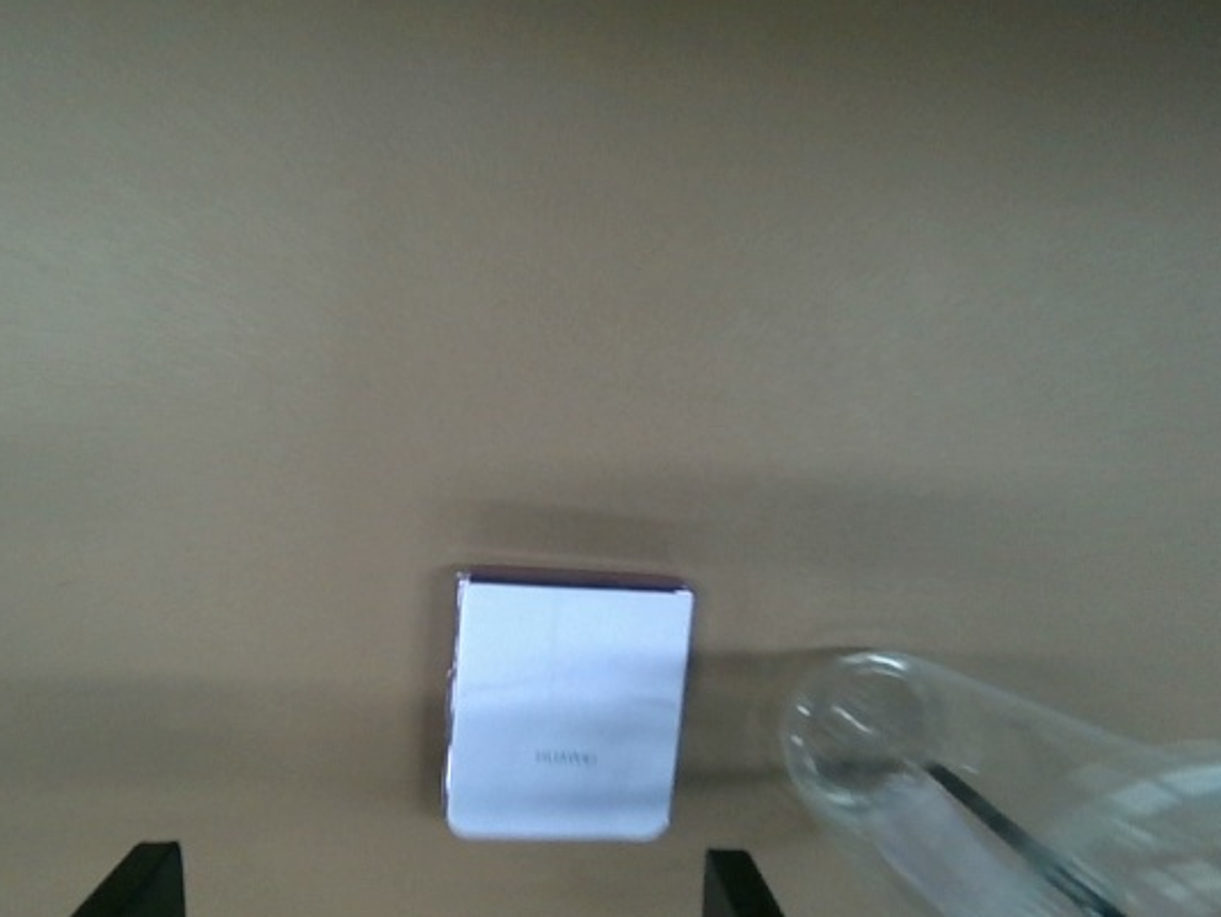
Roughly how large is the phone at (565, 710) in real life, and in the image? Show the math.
Real span ~ 8.8 cm
Edge pixels: (555, 841), (577, 574)
Apparent span = sqrt((577 - 555)**2 + (841 - 574)**2) = 268 px
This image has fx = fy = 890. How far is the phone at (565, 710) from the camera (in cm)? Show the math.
Depth = focal length * real span / apparent span = 890 * 8.8 / 268 = 29.2 cm
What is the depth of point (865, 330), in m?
0.280
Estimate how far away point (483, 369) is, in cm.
27.3
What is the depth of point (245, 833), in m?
0.294
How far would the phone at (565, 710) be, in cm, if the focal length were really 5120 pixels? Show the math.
Depth = focal length * real span / apparent span = 5120 * 8.8 / 268 = 168.1 cm
